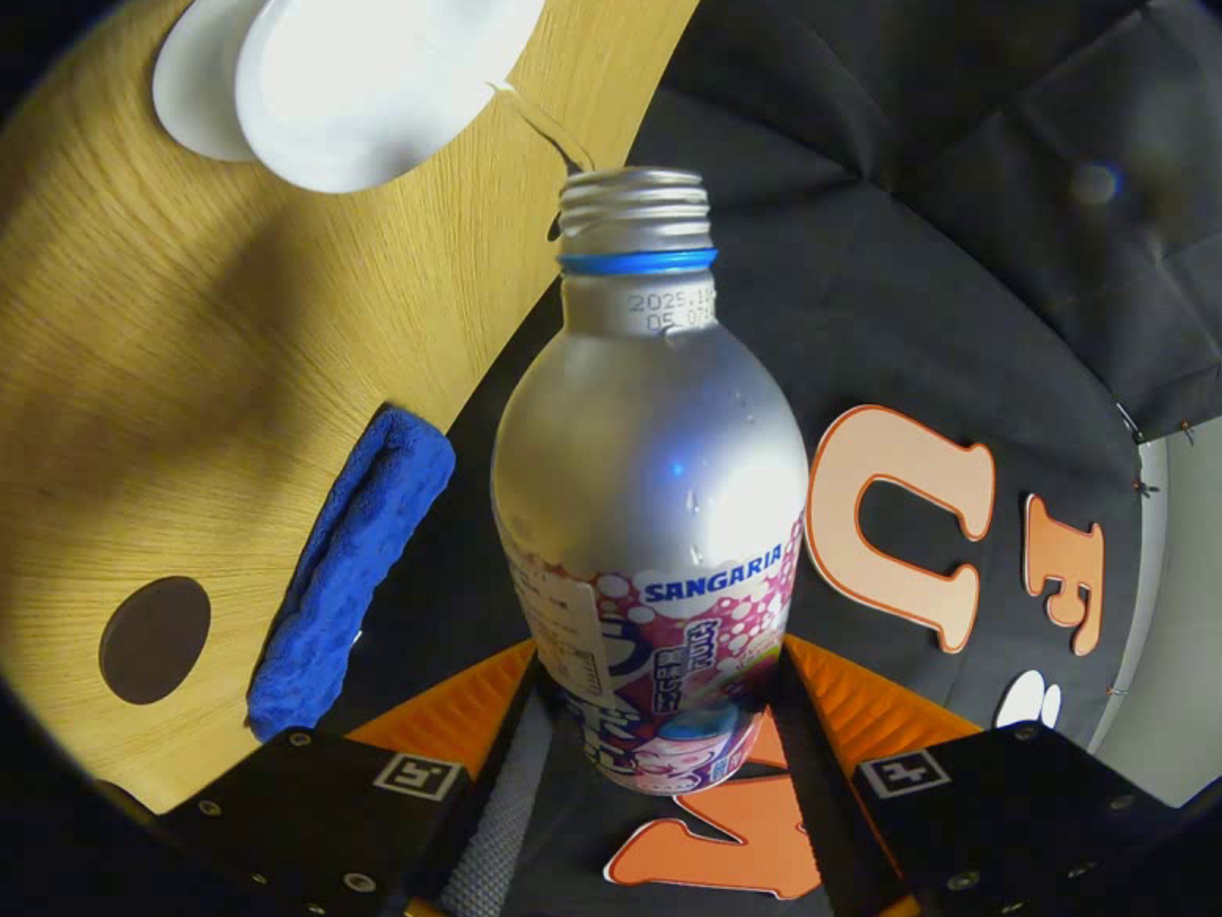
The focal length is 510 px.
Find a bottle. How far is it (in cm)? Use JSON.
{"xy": [648, 469], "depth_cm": 7.3}
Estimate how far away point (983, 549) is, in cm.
59.1
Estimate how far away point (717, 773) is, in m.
0.118
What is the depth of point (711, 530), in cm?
7.5
